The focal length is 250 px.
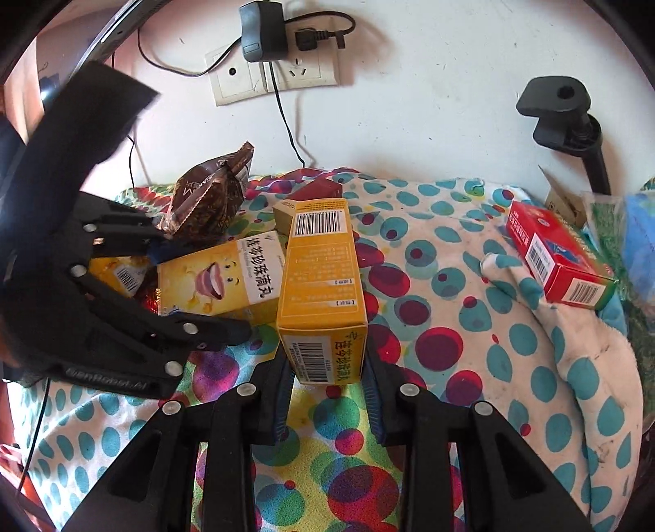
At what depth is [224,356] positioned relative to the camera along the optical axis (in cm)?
14.4

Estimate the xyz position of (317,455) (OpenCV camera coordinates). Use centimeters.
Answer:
(-0.5, 8.6, 10.0)

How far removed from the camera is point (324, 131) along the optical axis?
10.15 inches

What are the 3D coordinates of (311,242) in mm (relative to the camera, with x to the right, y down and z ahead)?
(-7, -15, 106)

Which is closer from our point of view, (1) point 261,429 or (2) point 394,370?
(1) point 261,429

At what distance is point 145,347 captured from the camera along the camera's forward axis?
7.6 cm

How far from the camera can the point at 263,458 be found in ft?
0.33

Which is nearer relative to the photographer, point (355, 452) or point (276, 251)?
point (355, 452)

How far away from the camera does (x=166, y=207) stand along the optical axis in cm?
30.6

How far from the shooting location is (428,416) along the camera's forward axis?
0.06 meters

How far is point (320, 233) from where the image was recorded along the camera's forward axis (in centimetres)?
11.0

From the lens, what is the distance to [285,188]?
0.920 ft

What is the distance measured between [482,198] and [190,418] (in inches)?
12.01

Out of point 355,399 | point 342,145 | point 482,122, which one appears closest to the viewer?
point 355,399

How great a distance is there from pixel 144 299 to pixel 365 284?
196mm

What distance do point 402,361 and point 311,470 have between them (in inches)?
2.96
